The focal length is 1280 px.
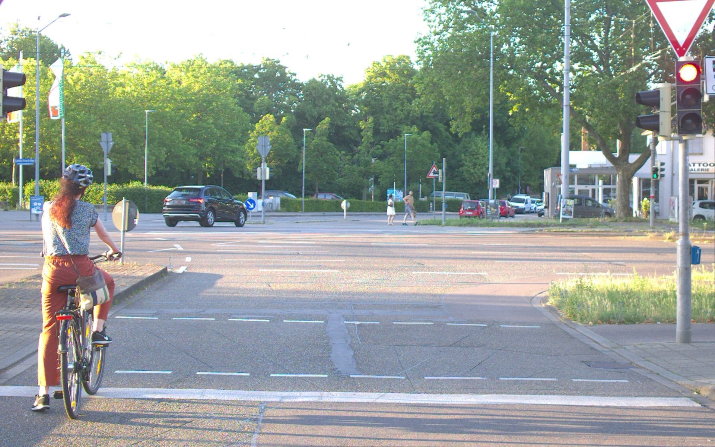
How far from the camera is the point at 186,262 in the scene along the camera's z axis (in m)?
27.0

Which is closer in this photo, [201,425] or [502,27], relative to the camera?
[201,425]

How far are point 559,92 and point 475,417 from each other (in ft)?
224

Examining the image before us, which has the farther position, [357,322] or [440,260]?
[440,260]

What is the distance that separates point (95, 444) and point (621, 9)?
2438 inches

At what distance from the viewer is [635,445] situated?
8.49 meters

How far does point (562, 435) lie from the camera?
28.7ft

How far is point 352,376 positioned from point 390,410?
1.96 metres

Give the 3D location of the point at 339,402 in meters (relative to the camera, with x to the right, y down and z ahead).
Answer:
(-0.13, 1.43, 9.98)

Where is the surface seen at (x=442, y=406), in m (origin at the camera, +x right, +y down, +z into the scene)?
(0.68, 1.44, 9.90)

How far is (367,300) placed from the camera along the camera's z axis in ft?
63.1

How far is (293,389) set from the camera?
35.0ft

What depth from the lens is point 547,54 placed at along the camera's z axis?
63.1 meters

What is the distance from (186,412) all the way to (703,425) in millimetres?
3761

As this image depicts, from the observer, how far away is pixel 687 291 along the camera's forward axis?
2084 centimetres

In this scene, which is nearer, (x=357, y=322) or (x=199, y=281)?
(x=357, y=322)

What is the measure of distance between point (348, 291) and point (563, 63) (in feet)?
185

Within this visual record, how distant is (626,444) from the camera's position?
27.6ft

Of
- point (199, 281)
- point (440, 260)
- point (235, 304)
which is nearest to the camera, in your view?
point (235, 304)

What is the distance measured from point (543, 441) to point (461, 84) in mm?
67895

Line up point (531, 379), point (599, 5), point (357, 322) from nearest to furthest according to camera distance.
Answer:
point (531, 379) → point (357, 322) → point (599, 5)

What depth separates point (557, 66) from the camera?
64588mm

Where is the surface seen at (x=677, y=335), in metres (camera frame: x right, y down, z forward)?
(3.83, 1.38, 15.18)
